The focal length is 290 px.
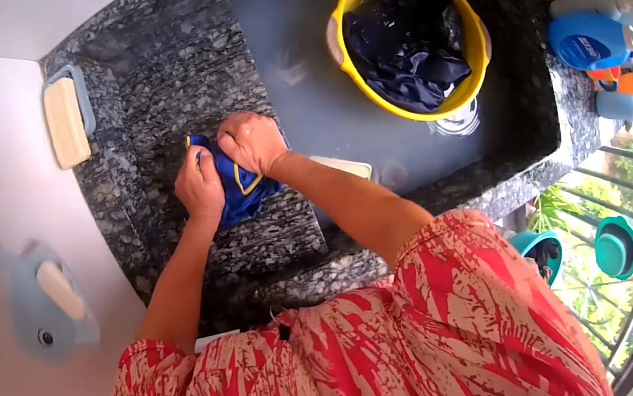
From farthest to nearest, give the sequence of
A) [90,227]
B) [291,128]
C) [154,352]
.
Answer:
[291,128]
[90,227]
[154,352]

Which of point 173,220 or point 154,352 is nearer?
point 154,352

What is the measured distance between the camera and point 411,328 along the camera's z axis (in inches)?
7.57

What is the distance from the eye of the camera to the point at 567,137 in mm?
442

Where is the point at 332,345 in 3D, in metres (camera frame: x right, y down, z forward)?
(0.013, 0.108, 0.196)

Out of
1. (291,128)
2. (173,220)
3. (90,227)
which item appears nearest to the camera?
(90,227)

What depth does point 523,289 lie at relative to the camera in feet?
0.509

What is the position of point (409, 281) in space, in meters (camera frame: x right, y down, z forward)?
(0.076, 0.068, 0.221)

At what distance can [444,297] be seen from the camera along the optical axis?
0.180 metres

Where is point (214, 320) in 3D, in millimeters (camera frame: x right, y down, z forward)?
(-174, 215, 454)

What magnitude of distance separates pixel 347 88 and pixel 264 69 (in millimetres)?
164

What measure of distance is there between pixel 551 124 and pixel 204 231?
27.75 inches

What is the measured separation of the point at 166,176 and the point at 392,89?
437 mm

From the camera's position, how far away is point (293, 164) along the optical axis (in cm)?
40.1

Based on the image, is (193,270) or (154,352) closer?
(154,352)

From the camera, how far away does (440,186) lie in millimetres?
570

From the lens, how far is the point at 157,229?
0.482 m

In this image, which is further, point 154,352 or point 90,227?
point 90,227

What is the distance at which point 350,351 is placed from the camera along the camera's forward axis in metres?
0.194

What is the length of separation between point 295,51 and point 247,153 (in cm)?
24.0

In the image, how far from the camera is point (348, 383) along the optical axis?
160 mm

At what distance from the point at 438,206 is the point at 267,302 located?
13.52 inches

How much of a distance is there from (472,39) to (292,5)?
369 mm
